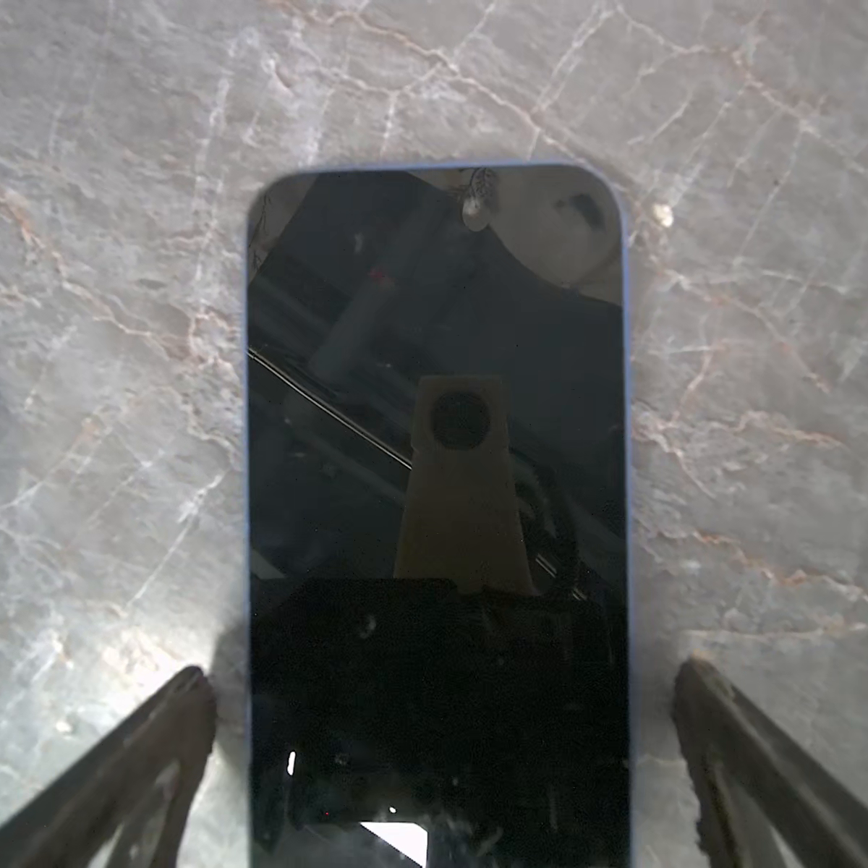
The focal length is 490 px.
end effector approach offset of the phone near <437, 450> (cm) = 2
